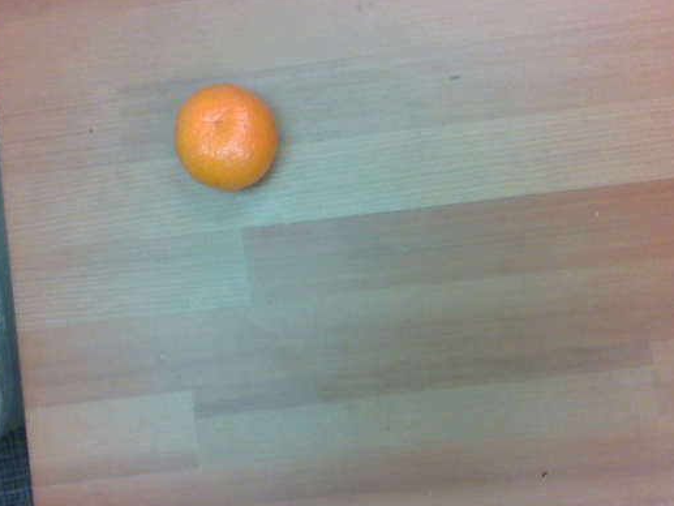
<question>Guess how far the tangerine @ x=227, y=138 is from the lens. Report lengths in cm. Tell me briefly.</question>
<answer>The tangerine @ x=227, y=138 appears at a camera distance of 39.0 cm.</answer>
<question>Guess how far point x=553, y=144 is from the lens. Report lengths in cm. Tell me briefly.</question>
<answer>The estimated depth of point x=553, y=144 from the camera is 42.8 cm.</answer>
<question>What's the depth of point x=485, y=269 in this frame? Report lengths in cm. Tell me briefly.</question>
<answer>The estimated depth of point x=485, y=269 from the camera is 42.4 cm.</answer>
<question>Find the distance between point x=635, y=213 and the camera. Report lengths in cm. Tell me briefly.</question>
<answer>The camera sees point x=635, y=213 at a depth of 42.6 cm.</answer>
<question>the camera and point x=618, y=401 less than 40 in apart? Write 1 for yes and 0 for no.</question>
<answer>1</answer>
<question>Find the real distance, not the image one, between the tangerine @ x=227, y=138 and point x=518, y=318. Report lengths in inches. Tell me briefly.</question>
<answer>The actual distance between the tangerine @ x=227, y=138 and point x=518, y=318 is close to 7.0 in.</answer>
